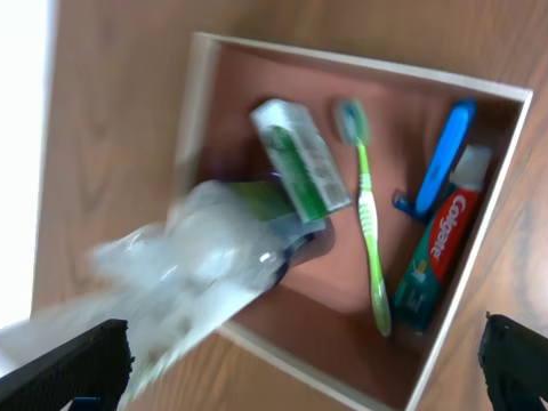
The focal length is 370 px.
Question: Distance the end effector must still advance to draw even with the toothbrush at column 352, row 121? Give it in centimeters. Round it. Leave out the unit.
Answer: 21

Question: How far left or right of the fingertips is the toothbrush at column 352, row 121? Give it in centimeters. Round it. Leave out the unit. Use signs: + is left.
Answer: -4

